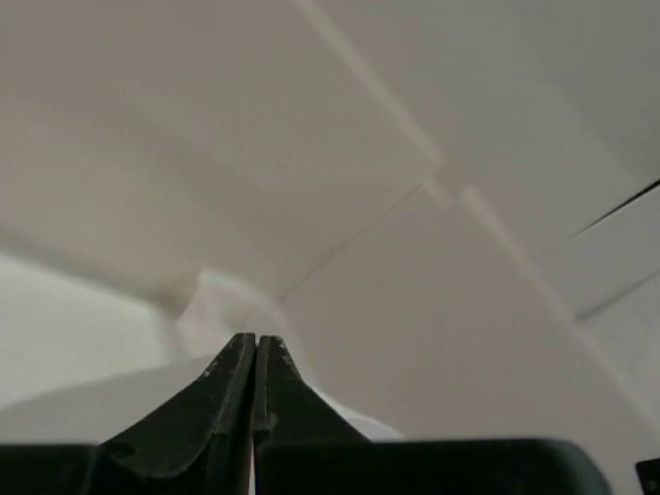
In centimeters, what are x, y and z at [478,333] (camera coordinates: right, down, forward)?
(24.2, 14.2, 93.3)

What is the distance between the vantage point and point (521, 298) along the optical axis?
91.6 centimetres

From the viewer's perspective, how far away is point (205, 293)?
0.994 metres

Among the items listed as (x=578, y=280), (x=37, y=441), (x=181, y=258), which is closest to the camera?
(x=37, y=441)

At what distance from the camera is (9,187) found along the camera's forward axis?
2.419 ft

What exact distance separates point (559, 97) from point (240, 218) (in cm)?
63.4

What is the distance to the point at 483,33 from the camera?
2.935 feet

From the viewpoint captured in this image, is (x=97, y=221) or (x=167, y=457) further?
(x=97, y=221)

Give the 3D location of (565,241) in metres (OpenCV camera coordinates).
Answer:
(0.611, -0.012, 1.520)

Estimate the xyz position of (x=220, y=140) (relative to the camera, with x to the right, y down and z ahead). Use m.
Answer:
(-0.163, -0.158, 0.824)

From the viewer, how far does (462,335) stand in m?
0.946

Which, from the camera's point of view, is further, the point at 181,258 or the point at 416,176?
the point at 416,176

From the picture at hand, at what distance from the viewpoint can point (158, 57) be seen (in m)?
0.688

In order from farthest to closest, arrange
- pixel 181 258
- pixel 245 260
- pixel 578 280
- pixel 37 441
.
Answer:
1. pixel 578 280
2. pixel 245 260
3. pixel 181 258
4. pixel 37 441

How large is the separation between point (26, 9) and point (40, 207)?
297mm

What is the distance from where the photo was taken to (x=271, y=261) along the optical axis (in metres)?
1.096

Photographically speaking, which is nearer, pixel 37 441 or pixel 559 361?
pixel 37 441

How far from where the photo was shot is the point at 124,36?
2.137 ft

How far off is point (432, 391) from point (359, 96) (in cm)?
49.4

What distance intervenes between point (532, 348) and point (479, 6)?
0.515 metres

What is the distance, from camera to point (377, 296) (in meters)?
1.058

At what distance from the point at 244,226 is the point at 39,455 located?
967 mm

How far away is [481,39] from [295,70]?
0.310m
